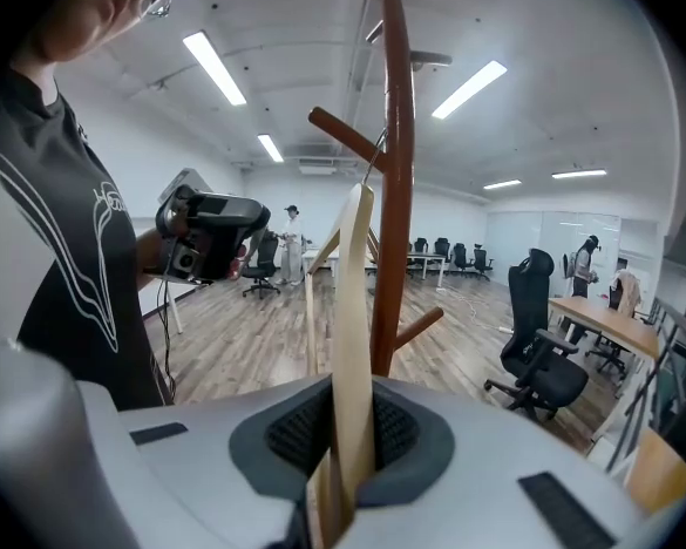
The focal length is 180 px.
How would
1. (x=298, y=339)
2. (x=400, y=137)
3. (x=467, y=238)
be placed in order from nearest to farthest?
(x=400, y=137), (x=298, y=339), (x=467, y=238)

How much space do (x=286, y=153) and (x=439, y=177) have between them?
14.048 ft

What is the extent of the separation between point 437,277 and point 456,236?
1.673 meters

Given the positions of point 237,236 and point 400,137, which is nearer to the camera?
point 400,137

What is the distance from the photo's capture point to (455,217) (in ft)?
16.481

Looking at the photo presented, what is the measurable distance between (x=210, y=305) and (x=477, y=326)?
396.6 cm

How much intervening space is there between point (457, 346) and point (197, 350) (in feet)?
8.818

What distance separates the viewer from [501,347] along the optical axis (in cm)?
147.5

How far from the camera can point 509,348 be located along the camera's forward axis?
0.763m

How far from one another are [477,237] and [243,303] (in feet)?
22.745

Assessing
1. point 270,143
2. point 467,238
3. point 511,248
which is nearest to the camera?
point 270,143

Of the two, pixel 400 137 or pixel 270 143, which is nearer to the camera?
pixel 400 137

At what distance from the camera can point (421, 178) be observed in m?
4.529

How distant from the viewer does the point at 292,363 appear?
1.395 metres

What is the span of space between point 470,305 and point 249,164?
19.700ft

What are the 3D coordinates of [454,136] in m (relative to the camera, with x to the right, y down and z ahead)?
(2.354, -3.011, 2.903)

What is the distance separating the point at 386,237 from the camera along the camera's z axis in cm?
16.9

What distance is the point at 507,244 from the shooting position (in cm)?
411.5

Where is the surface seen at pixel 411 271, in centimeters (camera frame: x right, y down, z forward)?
(200.8, -9.8, 502.3)

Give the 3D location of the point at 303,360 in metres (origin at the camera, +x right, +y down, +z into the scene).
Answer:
(-0.352, 0.749, 1.428)

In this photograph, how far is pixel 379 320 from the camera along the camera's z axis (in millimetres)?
191

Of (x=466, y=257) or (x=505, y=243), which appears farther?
(x=466, y=257)

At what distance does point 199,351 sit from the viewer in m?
1.389
